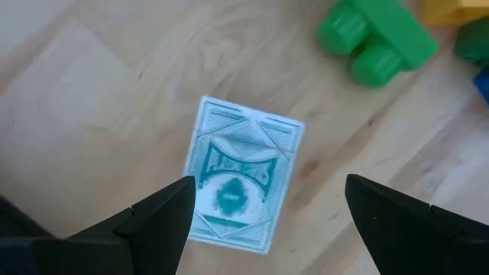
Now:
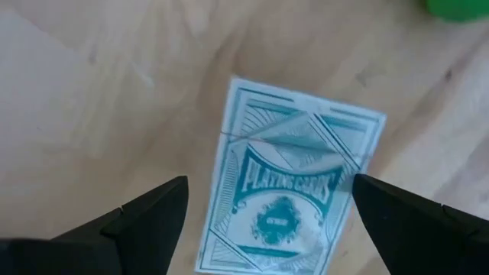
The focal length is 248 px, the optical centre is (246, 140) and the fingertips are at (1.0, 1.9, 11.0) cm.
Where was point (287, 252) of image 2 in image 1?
[239, 223]
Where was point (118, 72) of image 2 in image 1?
[153, 88]
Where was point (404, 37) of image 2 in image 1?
[340, 92]
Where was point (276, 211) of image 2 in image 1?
[230, 189]
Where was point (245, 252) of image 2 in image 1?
[208, 221]
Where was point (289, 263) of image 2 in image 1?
[240, 232]
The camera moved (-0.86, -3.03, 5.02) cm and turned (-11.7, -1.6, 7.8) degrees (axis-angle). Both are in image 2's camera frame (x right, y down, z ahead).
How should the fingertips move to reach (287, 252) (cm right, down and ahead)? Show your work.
In image 1: (239, 223)
Lens distortion: small
With the camera's turn undone = (239, 223) rotated by (11.7, 1.6, -7.8) degrees = (254, 169)
Disparity in y = 169 − 252 = -83 px
Pixels from centre = 169 − 140 = 29 px
Depth = (focal length × move down − pixels from centre × move ahead) / disparity = (248 × (-3.03) − 29 × 5.02) / (-83) = (-751.44 − 145.58) / (-83) = -897.02 / (-83) = 10.8 cm
Right of the camera = (x − centre x) × depth / focal length = (287 − 246) × 10.8 / 248 = 1.8 cm
Down from the camera = (y − centre y) × depth / focal length = (252 − 140) × 10.8 / 248 = 4.9 cm
Offset = (right, down, depth) − fingertips = (1.8, 4.9, 10.8) − (1.0, 1.9, 11.0) = (0.8, 3.0, -0.2) cm
Is that point where the fingertips would close? no
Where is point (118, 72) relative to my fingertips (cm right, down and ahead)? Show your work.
In image 1: (153, 88)
Lens distortion: small
With the camera's turn undone = (153, 88) rotated by (11.7, 1.6, -7.8) degrees = (145, 47)
Disparity in x = 145 − 118 = 27 px
Pixels from centre = 145 − 246 = -101 px
Depth = (focal length × move right − pixels from centre × move ahead) / disparity = (248 × (-0.86) − (-101) × 5.02) / 27 = (-213.28 − (-507.02)) / 27 = 293.74 / 27 = 10.9 cm
Right of the camera = (x − centre x) × depth / focal length = (118 − 246) × 10.9 / 248 = -5.6 cm
Down from the camera = (y − centre y) × depth / focal length = (72 − 140) × 10.9 / 248 = -3.0 cm
Offset = (right, down, depth) − fingertips = (-5.6, -3.0, 10.9) − (1.0, 1.9, 11.0) = (-6.6, -4.9, -0.1) cm
Is that point where the fingertips would close? no
